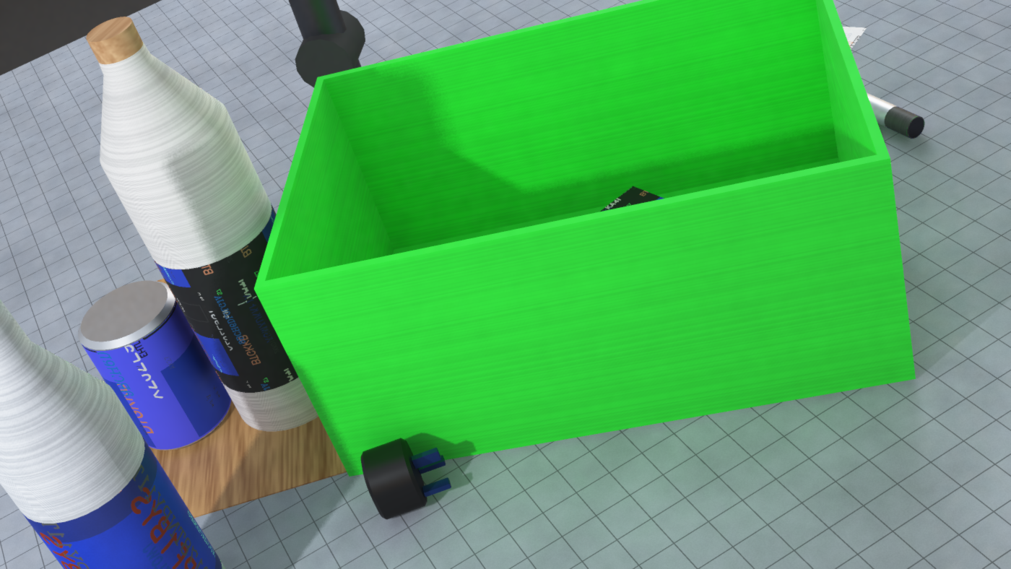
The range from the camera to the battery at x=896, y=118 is 1.013 m.
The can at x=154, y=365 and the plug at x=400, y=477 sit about 0.213 m from each other.
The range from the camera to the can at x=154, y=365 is 0.913 m.
